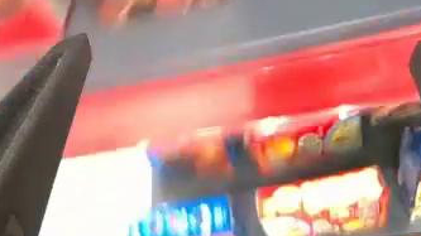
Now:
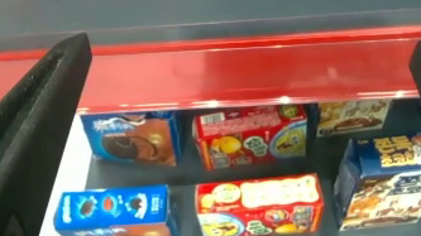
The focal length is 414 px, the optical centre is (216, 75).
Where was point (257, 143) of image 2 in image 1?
[311, 140]
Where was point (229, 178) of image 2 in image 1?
[288, 179]
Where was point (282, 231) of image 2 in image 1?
[350, 227]
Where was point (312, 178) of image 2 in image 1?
[373, 170]
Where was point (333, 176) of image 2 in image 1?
[395, 165]
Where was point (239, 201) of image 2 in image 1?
[301, 202]
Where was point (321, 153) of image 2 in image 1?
[380, 142]
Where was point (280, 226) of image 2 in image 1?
[346, 222]
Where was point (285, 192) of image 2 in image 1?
[346, 188]
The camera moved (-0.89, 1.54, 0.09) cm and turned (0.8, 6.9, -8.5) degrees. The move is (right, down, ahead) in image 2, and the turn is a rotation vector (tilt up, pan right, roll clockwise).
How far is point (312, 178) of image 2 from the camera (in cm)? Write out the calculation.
Match in image 1: (373, 170)
Lens distortion: small
Without the rotation = (373, 170) rotated by (-0.8, -6.9, 8.5) degrees = (303, 191)
Disparity in y = 191 − 178 = 13 px
Pixels from centre = 191 − 75 = 116 px
Depth = (focal length × move down − pixels from centre × move ahead) ÷ disparity = (414 × 1.54 − 116 × 0.09) ÷ 13 = (637.56 − 10.44) ÷ 13 = 627.12 ÷ 13 = 48.2 cm
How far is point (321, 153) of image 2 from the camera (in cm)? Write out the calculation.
Match in image 1: (380, 142)
Lens distortion: small
Without the rotation = (380, 142) rotated by (-0.8, -6.9, 8.5) degrees = (314, 164)
Disparity in y = 164 − 153 = 11 px
Pixels from centre = 164 − 75 = 89 px
Depth = (focal length × move down − pixels from centre × move ahead) ÷ disparity = (414 × 1.54 − 89 × 0.09) ÷ 11 = (637.56 − 8.01) ÷ 11 = 629.55 ÷ 11 = 57.2 cm
